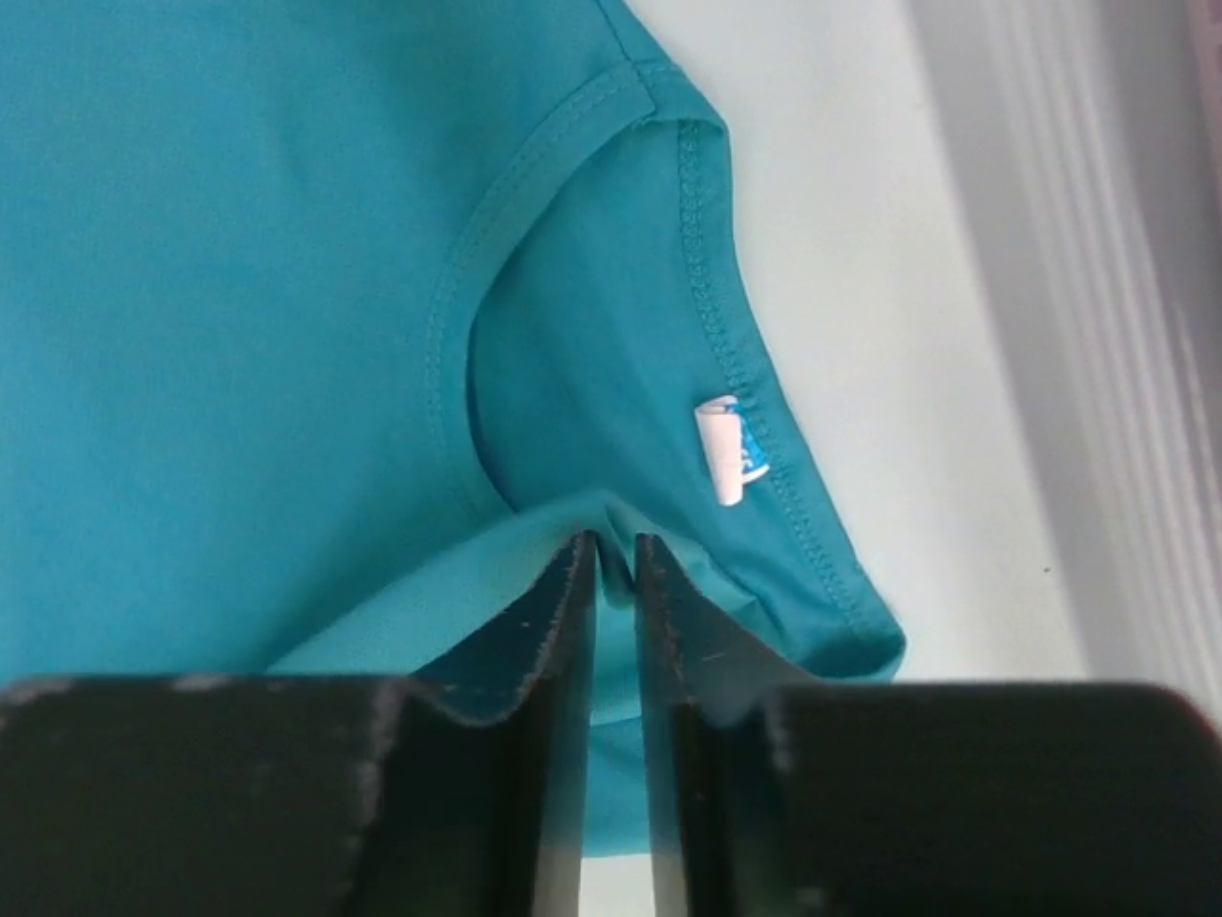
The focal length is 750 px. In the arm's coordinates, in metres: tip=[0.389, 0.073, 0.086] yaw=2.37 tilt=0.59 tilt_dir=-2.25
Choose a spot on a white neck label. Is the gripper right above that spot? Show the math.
White neck label: pixel (720, 449)
Going straight down, the gripper lands at: (630, 456)
Error right in the image ≈ 0.024 m
Error up in the image ≈ 0.002 m
Image right, in the arm's axes = (cos(yaw), sin(yaw)) = (cos(2.37), sin(2.37)) = (-0.717, 0.697)
Image up, in the arm's axes = (-sin(yaw), cos(yaw)) = (-0.697, -0.717)
Move = error right * image right + error up * image up = 0.024 * (-0.717, 0.697) + 0.002 * (-0.697, -0.717) = (-0.019, 0.015) m
Goal = tip + move = (0.389, 0.073) + (-0.019, 0.015) = (0.370, 0.088) m
Length of the move = sqrt((-0.019)^2 + 0.015^2) = 0.024 m
Lined up (within 0.02 m)? 0.024 >= 0.02, so no
